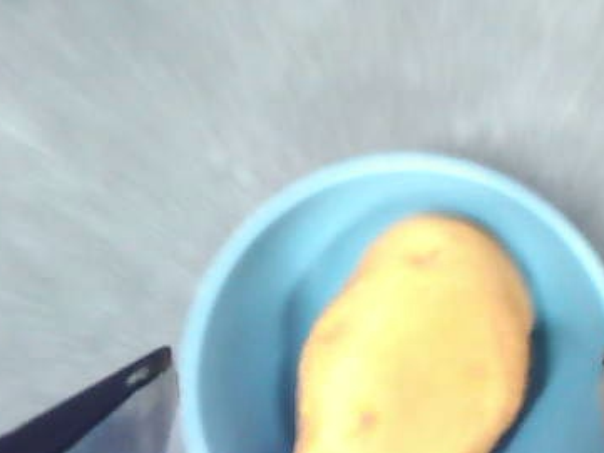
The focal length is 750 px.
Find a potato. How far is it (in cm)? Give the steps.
Position in the image: (415, 356)
Endpoints: (319, 316), (498, 441)
Apparent size = √((498 - 319)² + (441 - 316)²) = 218 px
True size ≈ 6.2 cm
Depth = focal length · true size / apparent size = 750 · 6.2 / 218 = 21.3 cm
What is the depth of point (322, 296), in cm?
25.9
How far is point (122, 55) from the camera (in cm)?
29.4
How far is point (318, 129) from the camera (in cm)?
28.1
